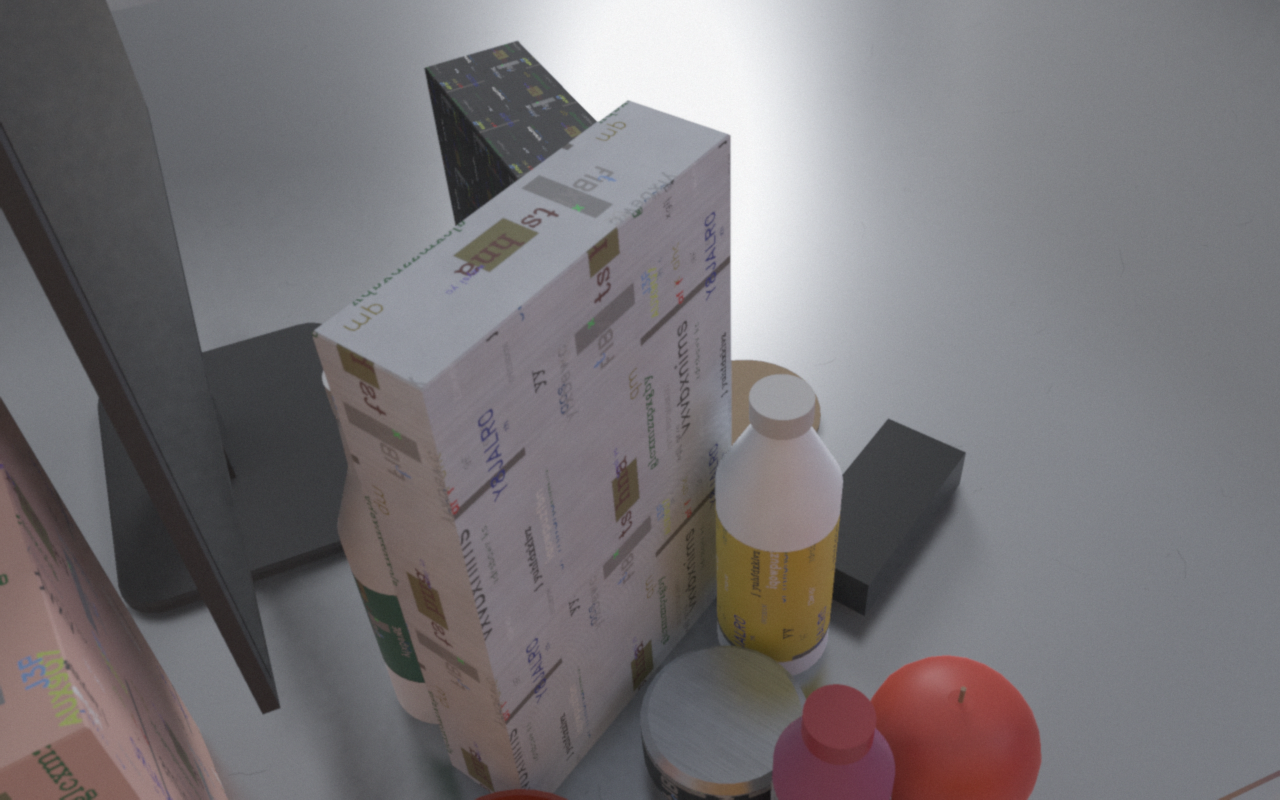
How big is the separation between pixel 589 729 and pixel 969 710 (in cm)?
19.2

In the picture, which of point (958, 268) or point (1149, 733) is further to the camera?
point (958, 268)

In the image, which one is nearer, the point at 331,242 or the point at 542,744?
the point at 542,744

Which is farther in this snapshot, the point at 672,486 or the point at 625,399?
the point at 672,486

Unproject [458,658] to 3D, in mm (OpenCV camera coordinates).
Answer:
(-79, 113, 518)

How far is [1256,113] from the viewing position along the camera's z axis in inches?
40.22

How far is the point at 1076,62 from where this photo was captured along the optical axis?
1.099 metres

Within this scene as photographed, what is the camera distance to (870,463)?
2.356 ft

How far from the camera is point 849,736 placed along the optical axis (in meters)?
0.481

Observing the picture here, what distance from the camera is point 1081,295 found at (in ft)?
2.831

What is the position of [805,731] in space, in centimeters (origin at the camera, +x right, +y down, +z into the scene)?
(6.8, 13.6, 48.7)

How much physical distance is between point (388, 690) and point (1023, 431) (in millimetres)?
427

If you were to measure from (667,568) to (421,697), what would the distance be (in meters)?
0.146

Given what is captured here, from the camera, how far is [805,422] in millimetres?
538

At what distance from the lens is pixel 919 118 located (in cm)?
104.5

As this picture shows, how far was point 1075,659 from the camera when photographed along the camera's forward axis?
0.647m

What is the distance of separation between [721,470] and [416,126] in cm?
62.4
